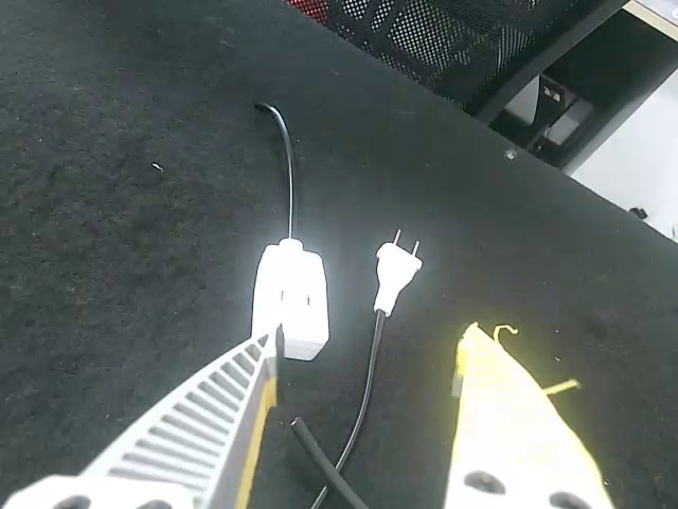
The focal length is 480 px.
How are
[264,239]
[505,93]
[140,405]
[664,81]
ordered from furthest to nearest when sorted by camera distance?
[664,81]
[505,93]
[264,239]
[140,405]

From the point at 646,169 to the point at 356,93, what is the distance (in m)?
1.366

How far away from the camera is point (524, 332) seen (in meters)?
0.275

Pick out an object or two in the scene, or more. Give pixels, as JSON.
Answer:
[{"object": "black mesh office chair", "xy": [457, 32]}]

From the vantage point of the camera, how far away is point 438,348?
0.246 metres

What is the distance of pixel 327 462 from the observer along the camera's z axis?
7.40 inches

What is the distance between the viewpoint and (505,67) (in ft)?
1.634

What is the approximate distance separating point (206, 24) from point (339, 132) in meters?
0.129

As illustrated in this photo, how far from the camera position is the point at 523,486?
0.239 feet

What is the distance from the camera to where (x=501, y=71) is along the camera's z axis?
1.652 feet

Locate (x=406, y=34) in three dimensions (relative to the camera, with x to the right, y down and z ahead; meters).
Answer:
(0.090, -0.246, 0.554)

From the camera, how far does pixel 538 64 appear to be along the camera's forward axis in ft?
1.562

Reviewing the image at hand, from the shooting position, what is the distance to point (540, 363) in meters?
0.265

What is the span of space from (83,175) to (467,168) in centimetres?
25.7

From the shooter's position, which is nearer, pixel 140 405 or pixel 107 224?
pixel 140 405

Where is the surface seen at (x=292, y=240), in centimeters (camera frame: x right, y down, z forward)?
(-1.7, -0.5, 23.3)

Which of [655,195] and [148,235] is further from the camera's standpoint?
[655,195]

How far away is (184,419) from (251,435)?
0.055 feet
